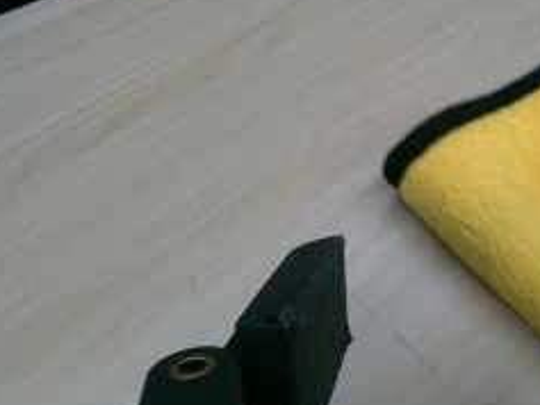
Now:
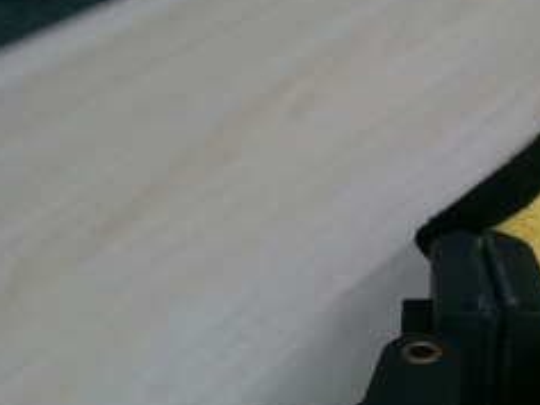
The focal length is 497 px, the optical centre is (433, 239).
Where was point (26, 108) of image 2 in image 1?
[42, 45]
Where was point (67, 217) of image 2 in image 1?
[73, 122]
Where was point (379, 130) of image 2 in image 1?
[339, 56]
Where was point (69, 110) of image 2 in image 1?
[78, 46]
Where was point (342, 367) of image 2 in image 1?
[298, 223]
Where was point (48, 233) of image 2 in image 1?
[57, 133]
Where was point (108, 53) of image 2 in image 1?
[113, 5]
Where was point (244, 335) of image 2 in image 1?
[217, 202]
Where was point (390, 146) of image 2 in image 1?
[348, 67]
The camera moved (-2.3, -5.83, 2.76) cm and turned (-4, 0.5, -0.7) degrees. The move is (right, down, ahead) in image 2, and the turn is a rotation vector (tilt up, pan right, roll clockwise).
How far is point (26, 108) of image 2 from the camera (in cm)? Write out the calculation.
In image 1: (42, 45)
Lens distortion: small
Without the rotation = (42, 45) rotated by (4, -0.5, 0.7) degrees = (25, -3)
Disparity in y = -3 - 108 = -111 px
Pixels from centre = -3 - 239 = -242 px
Depth = (focal length * move down - pixels from centre * move ahead) / disparity = (497 * (-5.83) - (-242) * 2.76) / (-111) = (-2897.51 - (-667.92)) / (-111) = -2229.59 / (-111) = 20.1 cm
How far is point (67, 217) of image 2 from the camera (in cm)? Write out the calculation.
In image 1: (73, 122)
Lens distortion: small
Without the rotation = (73, 122) rotated by (4, -0.5, 0.7) degrees = (61, 79)
Disparity in y = 79 - 217 = -138 px
Pixels from centre = 79 - 239 = -160 px
Depth = (focal length * move down - pixels from centre * move ahead) / disparity = (497 * (-5.83) - (-160) * 2.76) / (-138) = (-2897.51 - (-441.6)) / (-138) = -2455.91 / (-138) = 17.8 cm
